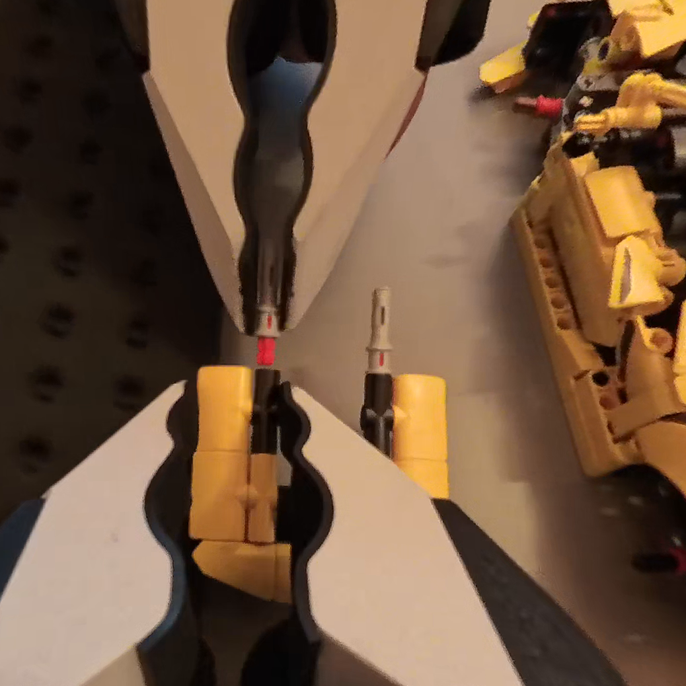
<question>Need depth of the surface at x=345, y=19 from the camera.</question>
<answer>13.3 cm</answer>
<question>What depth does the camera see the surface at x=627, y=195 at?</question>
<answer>18.4 cm</answer>
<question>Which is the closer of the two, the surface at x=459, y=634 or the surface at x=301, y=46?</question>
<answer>the surface at x=459, y=634</answer>
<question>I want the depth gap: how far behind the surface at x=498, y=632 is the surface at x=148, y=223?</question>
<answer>10.9 cm</answer>
